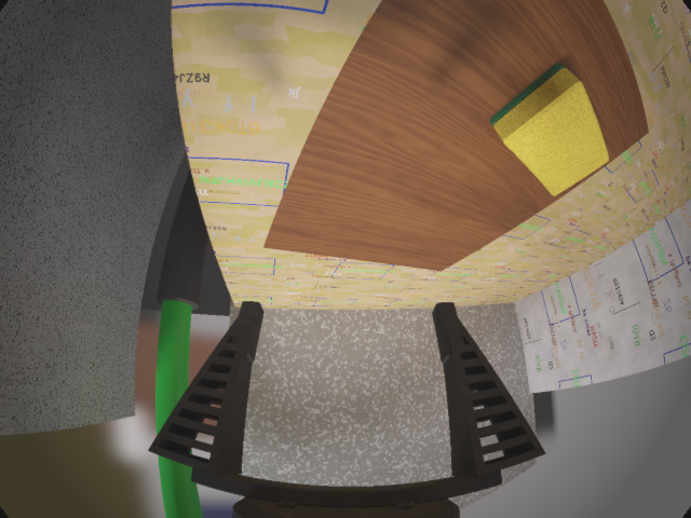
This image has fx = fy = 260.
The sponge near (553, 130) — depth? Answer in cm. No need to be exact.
12 cm

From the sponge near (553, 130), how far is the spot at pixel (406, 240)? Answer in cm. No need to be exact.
21 cm

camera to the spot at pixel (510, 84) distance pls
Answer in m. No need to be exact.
0.12 m

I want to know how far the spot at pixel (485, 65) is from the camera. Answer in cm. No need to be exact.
11 cm

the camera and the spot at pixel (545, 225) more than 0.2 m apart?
yes

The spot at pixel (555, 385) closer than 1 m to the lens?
yes

